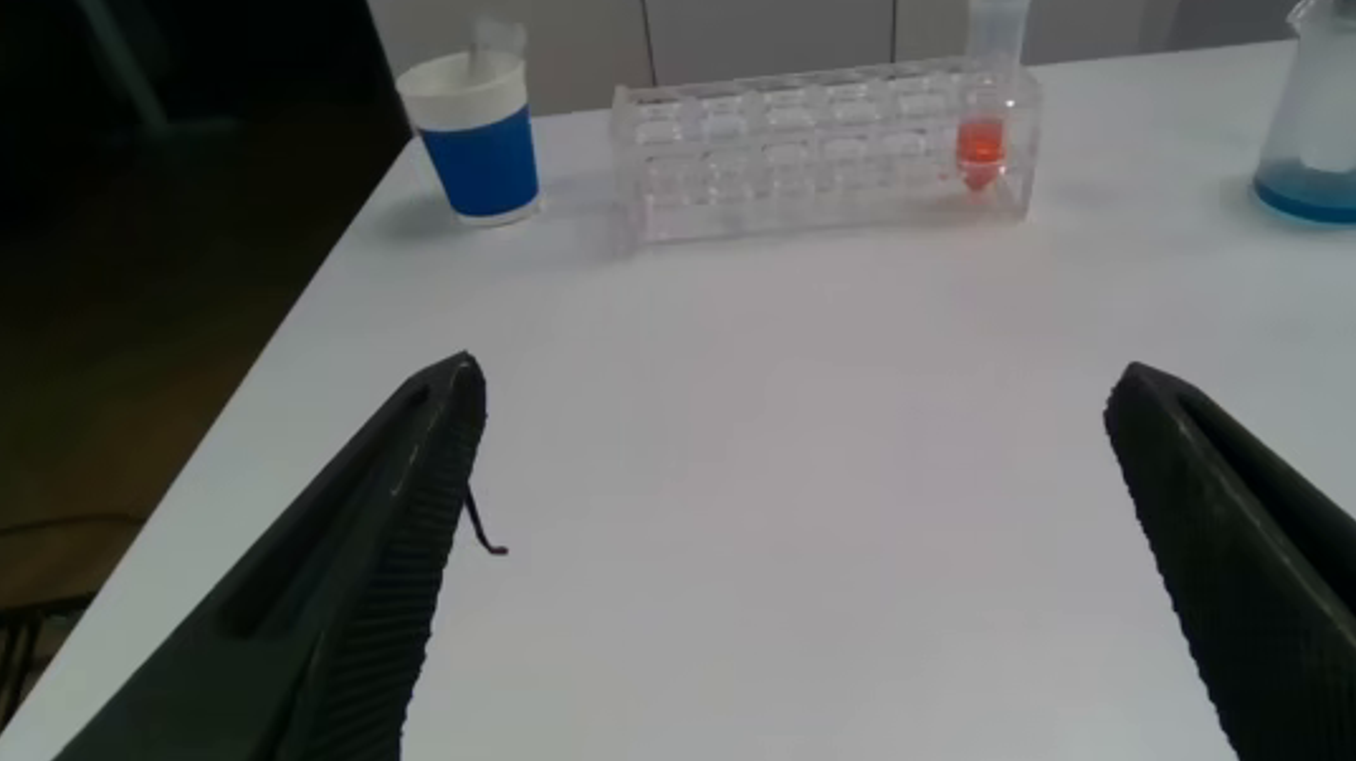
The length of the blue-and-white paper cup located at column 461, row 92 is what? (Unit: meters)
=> 0.107 meters
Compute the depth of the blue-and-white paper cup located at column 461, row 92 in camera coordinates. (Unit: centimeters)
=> 47.2 centimeters
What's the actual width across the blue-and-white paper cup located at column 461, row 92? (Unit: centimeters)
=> 6.3 centimeters
